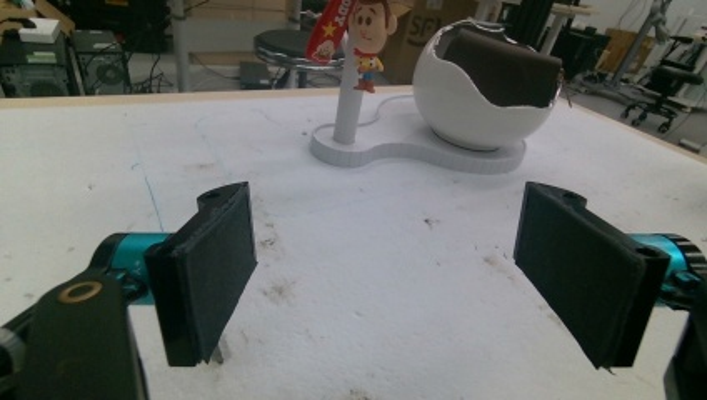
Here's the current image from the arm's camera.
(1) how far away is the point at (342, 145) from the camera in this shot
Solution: Looks like 322 mm.
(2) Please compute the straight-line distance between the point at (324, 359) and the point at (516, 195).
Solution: Best guess: 245 mm.
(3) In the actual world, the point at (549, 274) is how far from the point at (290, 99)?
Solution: About 387 mm, straight-line.
